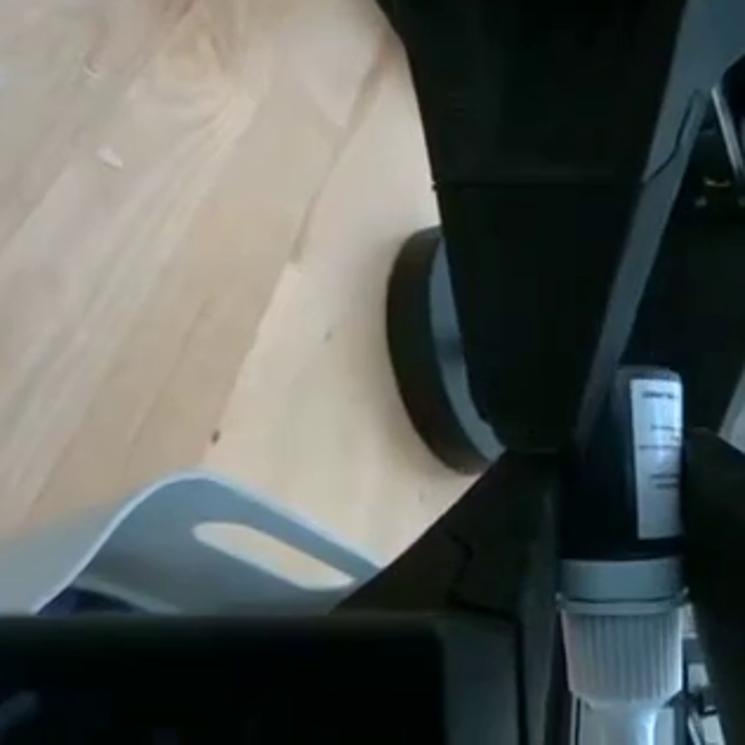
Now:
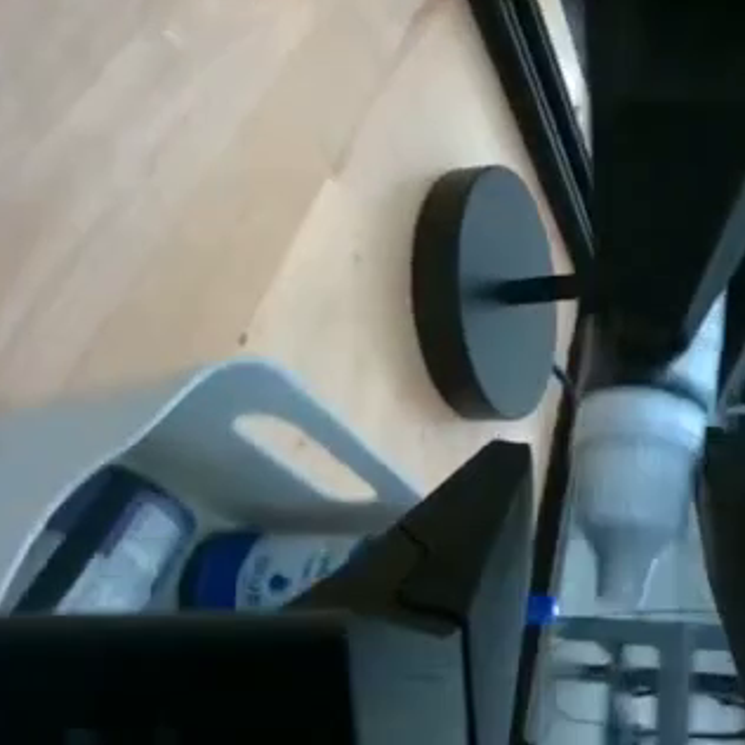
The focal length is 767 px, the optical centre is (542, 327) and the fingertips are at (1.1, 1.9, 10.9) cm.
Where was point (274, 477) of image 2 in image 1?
[246, 575]
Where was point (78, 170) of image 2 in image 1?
[25, 302]
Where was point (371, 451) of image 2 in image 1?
[336, 539]
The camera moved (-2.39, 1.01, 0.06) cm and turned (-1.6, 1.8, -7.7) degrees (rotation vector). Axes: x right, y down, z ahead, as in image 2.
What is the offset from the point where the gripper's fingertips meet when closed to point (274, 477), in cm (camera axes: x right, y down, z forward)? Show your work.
In image 1: (246, 575)
Lens distortion: small
Without the rotation = (246, 575) rotated by (1.6, -1.8, 7.7) degrees = (191, 511)
Shift in x = 191 - 274 = -83 px
Pixels from centre = 191 - 542 = -351 px
Depth = (focal length × move right - pixels from centre × move ahead) / shift = (767 × (-2.39) - (-351) × 0.06) / (-83) = (-1833.13 - (-21.06)) / (-83) = -1812.07 / (-83) = 21.8 cm
Right of the camera = (x - centre x) × depth / focal length = (274 - 542) × 21.8 / 767 = -7.6 cm
Down from the camera = (y - centre y) × depth / focal length = (477 - 327) × 21.8 / 767 = 4.3 cm
From the fingertips = (right, down, depth) - fingertips = (-7.6, 4.3, 21.8) - (1.1, 1.9, 10.9) = (-8.7, 2.4, 10.9) cm
Is that point where the fingertips would close? no
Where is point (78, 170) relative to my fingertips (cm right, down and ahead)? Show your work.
In image 1: (25, 302)
Lens distortion: small
Without the rotation = (25, 302) rotated by (1.6, -1.8, 7.7) degrees = (-2, 207)
Shift in x = -2 - 78 = -80 px
Pixels from centre = -2 - 542 = -544 px
Depth = (focal length × move right - pixels from centre × move ahead) / shift = (767 × (-2.39) - (-544) × 0.06) / (-80) = (-1833.13 - (-32.64)) / (-80) = -1800.49 / (-80) = 22.5 cm
Right of the camera = (x - centre x) × depth / focal length = (78 - 542) × 22.5 / 767 = -13.6 cm
Down from the camera = (y - centre y) × depth / focal length = (170 - 327) × 22.5 / 767 = -4.6 cm
From the fingertips = (right, down, depth) - fingertips = (-13.6, -4.6, 22.5) - (1.1, 1.9, 10.9) = (-14.7, -6.5, 11.6) cm
Is that point where the fingertips would close? no
